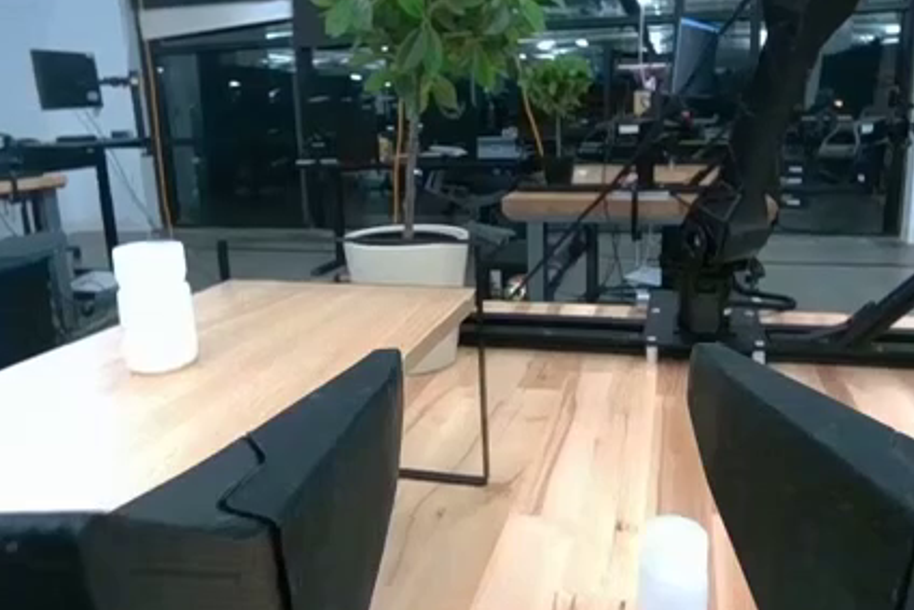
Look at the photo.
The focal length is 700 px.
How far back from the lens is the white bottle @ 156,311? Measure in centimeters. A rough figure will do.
33 centimeters

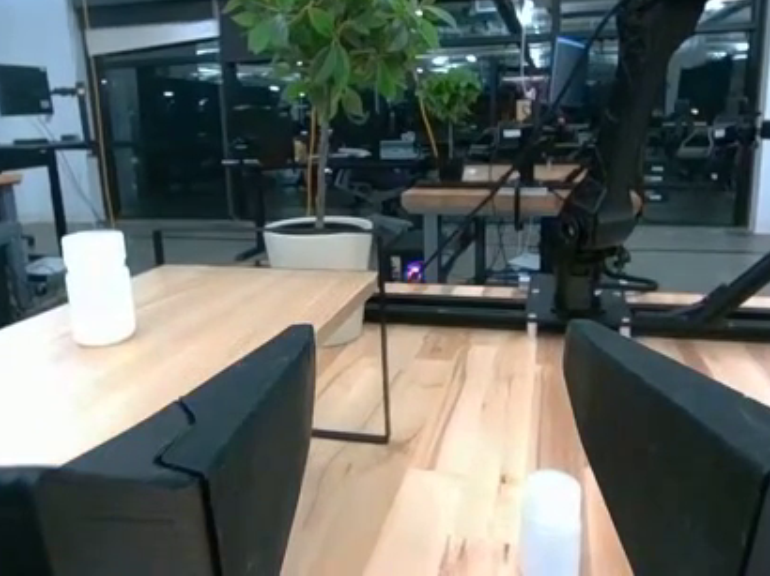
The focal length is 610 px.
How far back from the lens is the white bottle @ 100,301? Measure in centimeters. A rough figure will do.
33 centimeters

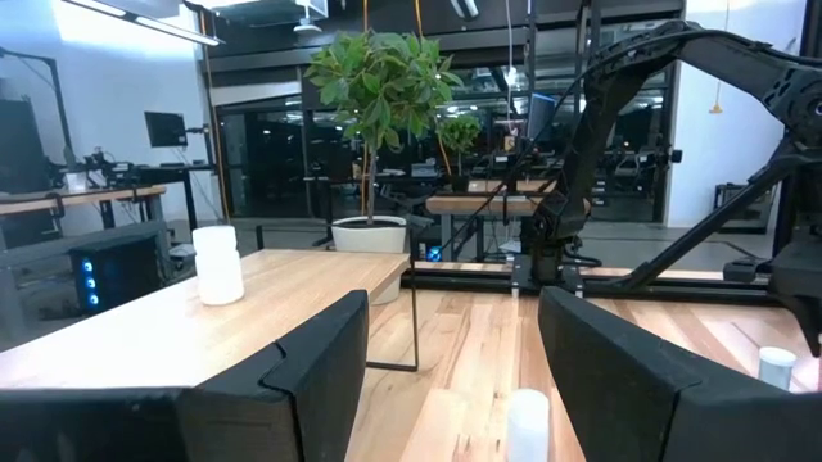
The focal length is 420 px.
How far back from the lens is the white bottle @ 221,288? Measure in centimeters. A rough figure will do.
33 centimeters

